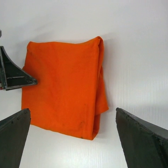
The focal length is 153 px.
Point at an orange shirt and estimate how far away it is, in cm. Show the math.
Pixel: (63, 91)
Edge pixels: (60, 42), (67, 134)
Apparent span = √((67 − 60)² + (134 − 42)²) = 92 px
Physical span ≈ 23.0 cm
Distance from the camera = focal length × physical span ÷ apparent span = 153 × 23.0 ÷ 92 = 38.2 cm
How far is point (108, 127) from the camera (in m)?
0.330
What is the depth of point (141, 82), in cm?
30.4
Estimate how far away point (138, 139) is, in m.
0.095
